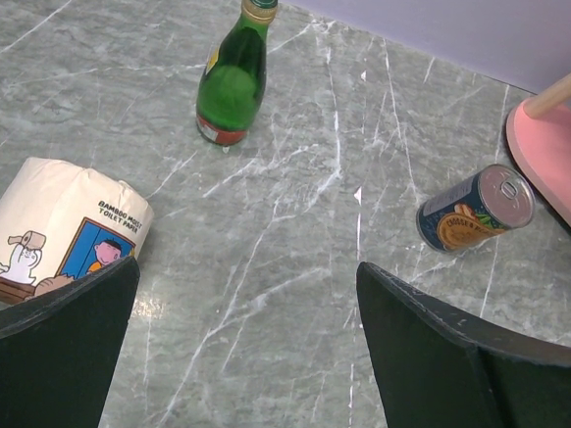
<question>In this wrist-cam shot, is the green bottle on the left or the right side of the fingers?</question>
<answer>left</answer>
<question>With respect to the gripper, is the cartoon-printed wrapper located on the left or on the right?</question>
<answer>left</answer>
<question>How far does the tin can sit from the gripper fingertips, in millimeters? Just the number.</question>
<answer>359</answer>
